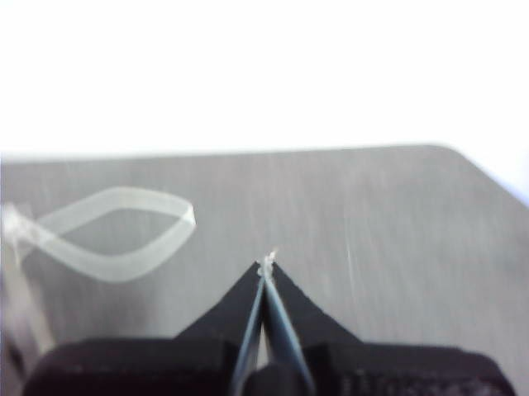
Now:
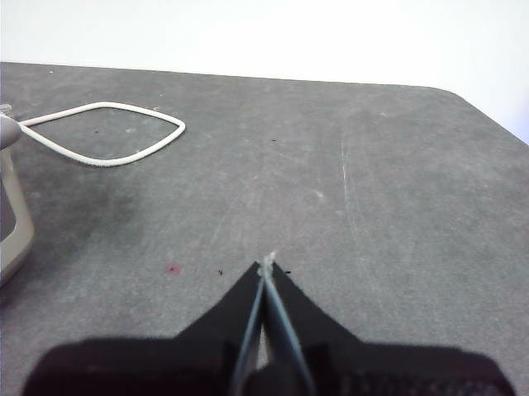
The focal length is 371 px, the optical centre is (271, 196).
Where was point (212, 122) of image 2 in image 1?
[220, 208]
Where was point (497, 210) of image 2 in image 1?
[502, 295]
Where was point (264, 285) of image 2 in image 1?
on the gripper
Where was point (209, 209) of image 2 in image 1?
hidden
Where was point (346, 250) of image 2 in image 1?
hidden
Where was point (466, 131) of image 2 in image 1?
[467, 196]
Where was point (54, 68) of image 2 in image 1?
[68, 156]
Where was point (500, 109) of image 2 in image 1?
[501, 157]
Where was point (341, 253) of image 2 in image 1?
hidden
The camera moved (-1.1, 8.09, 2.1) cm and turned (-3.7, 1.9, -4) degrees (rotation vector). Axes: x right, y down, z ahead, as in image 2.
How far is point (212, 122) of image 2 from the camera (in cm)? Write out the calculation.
Match in image 1: (220, 208)
Lens distortion: small
With the camera's turn undone = (220, 208) rotated by (3.7, -1.9, 4) degrees = (208, 180)
Disparity in y = 180 − 122 = 58 px
Pixels from centre = 180 − 196 = -16 px
Depth = (focal length × move down − pixels from centre × move ahead) ÷ disparity = (371 × 8.09 − (-16) × 2.1) ÷ 58 = (3001.39 − (-33.6)) ÷ 58 = 3034.99 ÷ 58 = 52.3 cm
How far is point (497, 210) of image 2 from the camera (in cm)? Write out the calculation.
Match in image 1: (502, 295)
Lens distortion: small
With the camera's turn undone = (502, 295) rotated by (3.7, -1.9, 4) degrees = (475, 283)
Disparity in y = 283 − 210 = 73 px
Pixels from centre = 283 − 196 = 87 px
Depth = (focal length × move down − pixels from centre × move ahead) ÷ disparity = (371 × 8.09 − 87 × 2.1) ÷ 73 = (3001.39 − 182.7) ÷ 73 = 2818.69 ÷ 73 = 38.6 cm
